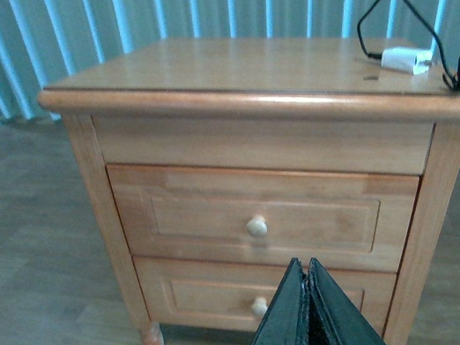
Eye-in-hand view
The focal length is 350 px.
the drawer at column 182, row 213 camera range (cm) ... 45.2
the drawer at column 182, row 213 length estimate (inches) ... 14.5
